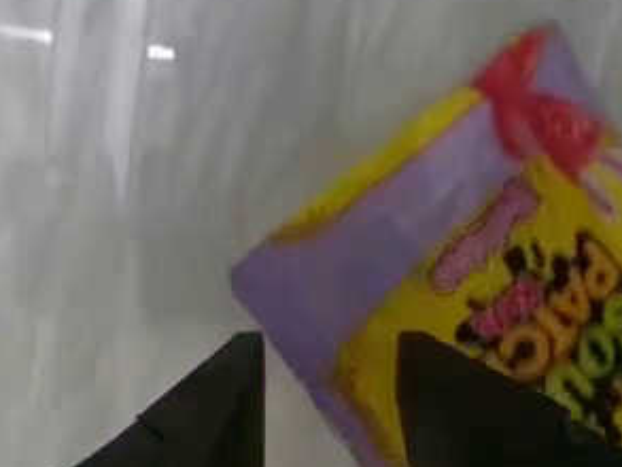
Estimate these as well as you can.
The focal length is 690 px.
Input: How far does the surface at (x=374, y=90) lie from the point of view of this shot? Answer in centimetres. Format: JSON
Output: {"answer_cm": 12.4}
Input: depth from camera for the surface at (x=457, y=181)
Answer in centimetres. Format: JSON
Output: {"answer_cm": 11.5}
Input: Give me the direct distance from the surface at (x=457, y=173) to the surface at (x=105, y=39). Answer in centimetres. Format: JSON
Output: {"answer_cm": 6.4}
